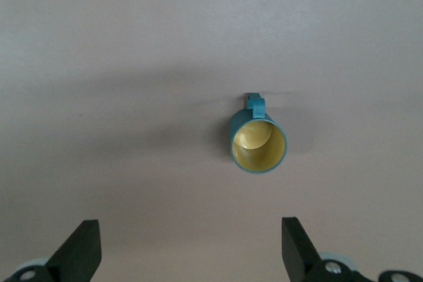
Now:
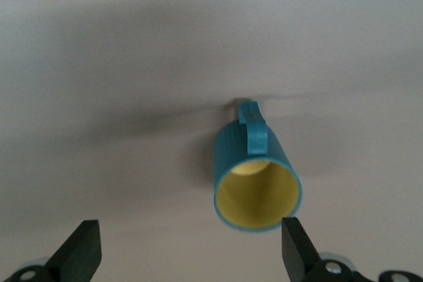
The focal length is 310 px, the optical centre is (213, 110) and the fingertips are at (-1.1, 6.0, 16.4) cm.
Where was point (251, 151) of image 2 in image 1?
[255, 116]
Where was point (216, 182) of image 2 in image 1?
[232, 135]
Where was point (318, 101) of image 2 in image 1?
[301, 97]
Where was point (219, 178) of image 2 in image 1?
[234, 132]
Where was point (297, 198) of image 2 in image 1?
[284, 149]
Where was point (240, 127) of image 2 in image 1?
[248, 110]
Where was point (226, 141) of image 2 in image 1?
[238, 116]
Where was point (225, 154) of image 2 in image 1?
[238, 121]
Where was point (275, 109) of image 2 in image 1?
[271, 101]
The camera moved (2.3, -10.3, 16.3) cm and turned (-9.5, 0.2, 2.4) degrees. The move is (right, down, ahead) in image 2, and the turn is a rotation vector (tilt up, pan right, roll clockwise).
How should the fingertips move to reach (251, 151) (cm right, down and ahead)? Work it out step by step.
In image 1: (255, 116)
Lens distortion: small
Without the rotation = (255, 116) rotated by (9.5, -0.2, -2.4) degrees = (253, 63)
Parallax in y = 63 - 151 = -88 px
Pixels from centre = 63 - 110 = -47 px
Depth = (focal length * move down - pixels from centre * move ahead) / parallax = (310 * (-10.3) - (-47) * 16.3) / (-88) = (-3193 - (-766.1)) / (-88) = -2426.9 / (-88) = 27.6 cm
Right of the camera = (x - centre x) * depth / focal length = (251 - 213) * 27.6 / 310 = 3.4 cm
Down from the camera = (y - centre y) * depth / focal length = (151 - 110) * 27.6 / 310 = 3.7 cm
From the fingertips = (right, down, depth) - fingertips = (3.4, 3.7, 27.6) - (-1.1, 6.0, 16.4) = (4.5, -2.3, 11.2) cm
Between the fingers? no
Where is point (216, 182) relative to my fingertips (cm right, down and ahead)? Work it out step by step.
In image 1: (232, 135)
Lens distortion: small
Without the rotation = (232, 135) rotated by (9.5, -0.2, -2.4) degrees = (231, 83)
Parallax in y = 83 - 182 = -99 px
Pixels from centre = 83 - 110 = -27 px
Depth = (focal length * move down - pixels from centre * move ahead) / parallax = (310 * (-10.3) - (-27) * 16.3) / (-99) = (-3193 - (-440.1)) / (-99) = -2752.9 / (-99) = 27.8 cm
Right of the camera = (x - centre x) * depth / focal length = (216 - 213) * 27.8 / 310 = 0.3 cm
Down from the camera = (y - centre y) * depth / focal length = (182 - 110) * 27.8 / 310 = 6.5 cm
From the fingertips = (right, down, depth) - fingertips = (0.3, 6.5, 27.8) - (-1.1, 6.0, 16.4) = (1.4, 0.5, 11.4) cm
Between the fingers? no
